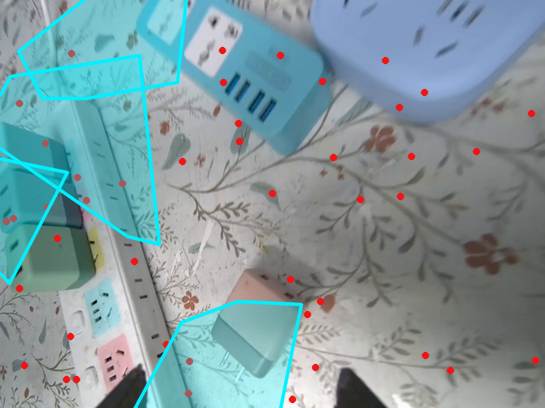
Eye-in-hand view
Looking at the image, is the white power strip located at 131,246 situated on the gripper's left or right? left
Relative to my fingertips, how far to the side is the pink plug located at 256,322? right by 1.0 cm
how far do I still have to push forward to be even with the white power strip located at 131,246 12.9 cm
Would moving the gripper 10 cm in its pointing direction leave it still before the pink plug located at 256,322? nope
